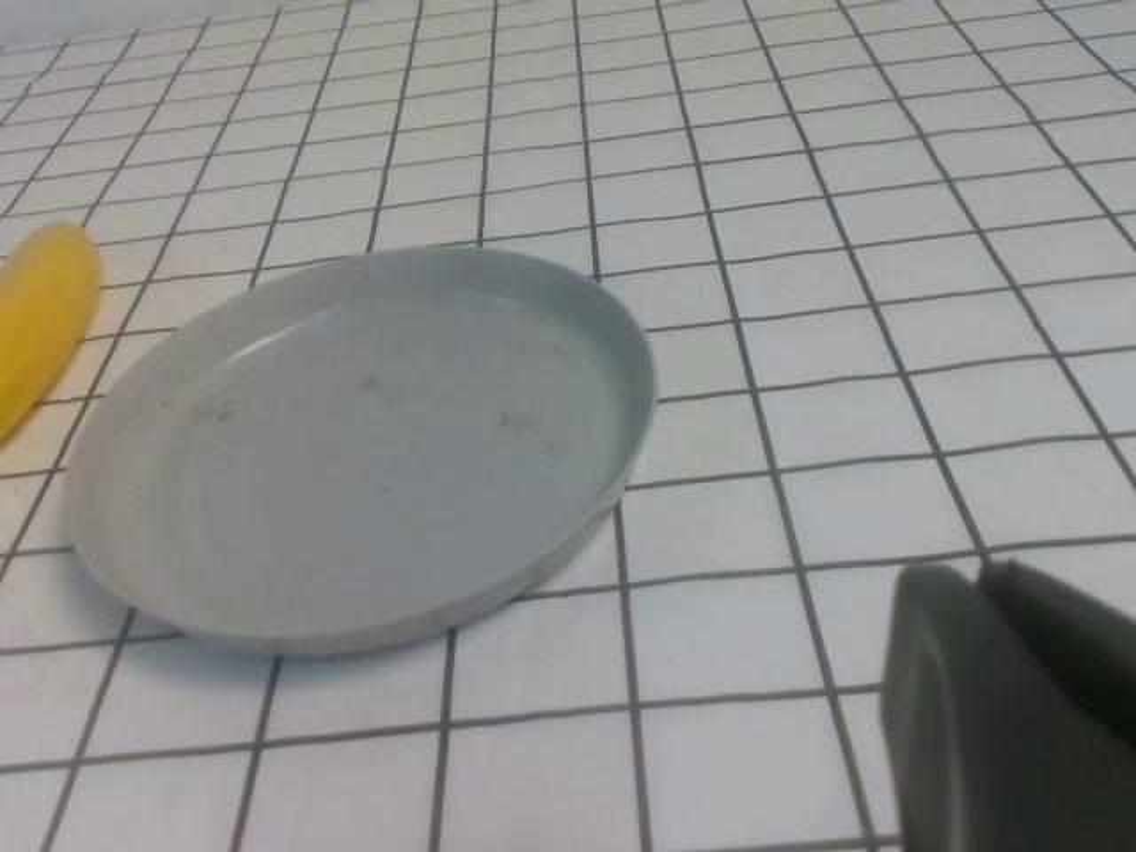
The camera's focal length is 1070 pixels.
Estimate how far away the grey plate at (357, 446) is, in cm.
33.2
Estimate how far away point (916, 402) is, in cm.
34.5
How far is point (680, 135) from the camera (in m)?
0.494
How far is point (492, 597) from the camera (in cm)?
29.4
